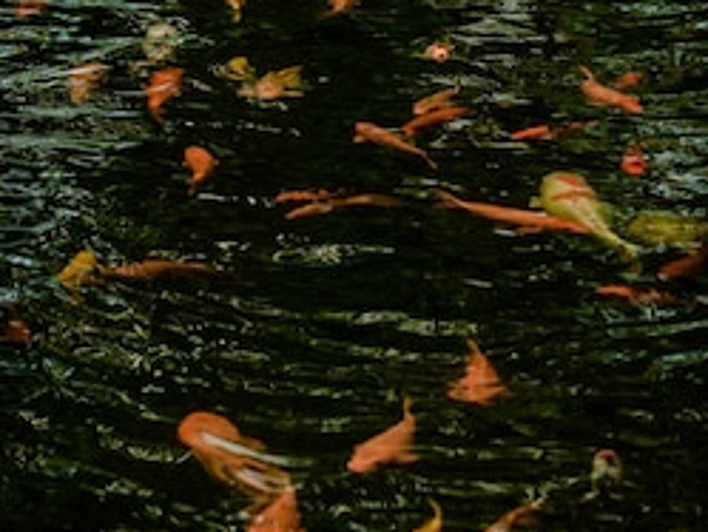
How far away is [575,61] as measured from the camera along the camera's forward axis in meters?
7.75

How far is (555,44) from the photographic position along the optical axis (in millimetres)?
7928

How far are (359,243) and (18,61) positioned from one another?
7.07 ft

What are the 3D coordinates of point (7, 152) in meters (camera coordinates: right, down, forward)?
(-1.18, -0.39, 6.92)

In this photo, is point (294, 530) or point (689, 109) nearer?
point (294, 530)

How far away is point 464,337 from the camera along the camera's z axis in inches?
222

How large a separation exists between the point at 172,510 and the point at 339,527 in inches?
16.1

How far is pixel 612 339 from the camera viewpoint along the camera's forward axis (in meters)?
5.64

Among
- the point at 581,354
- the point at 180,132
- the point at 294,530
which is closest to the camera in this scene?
the point at 294,530

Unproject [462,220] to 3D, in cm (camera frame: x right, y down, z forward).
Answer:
(34, -14, 639)

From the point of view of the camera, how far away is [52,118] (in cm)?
718

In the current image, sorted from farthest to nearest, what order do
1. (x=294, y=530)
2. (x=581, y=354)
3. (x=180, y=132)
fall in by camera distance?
(x=180, y=132) > (x=581, y=354) > (x=294, y=530)

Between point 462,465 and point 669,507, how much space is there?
0.52 meters

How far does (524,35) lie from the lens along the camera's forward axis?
8.01 metres

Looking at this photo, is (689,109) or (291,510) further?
(689,109)

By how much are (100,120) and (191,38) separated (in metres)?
0.92

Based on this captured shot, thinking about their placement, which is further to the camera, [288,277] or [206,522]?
[288,277]

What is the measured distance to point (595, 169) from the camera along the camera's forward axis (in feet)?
22.1

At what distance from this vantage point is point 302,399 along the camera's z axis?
5.28 m

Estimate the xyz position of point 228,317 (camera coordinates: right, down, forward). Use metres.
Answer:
(-0.35, 0.15, 5.74)

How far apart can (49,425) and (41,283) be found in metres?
0.85

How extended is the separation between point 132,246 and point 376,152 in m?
1.08

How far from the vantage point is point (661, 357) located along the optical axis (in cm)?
555
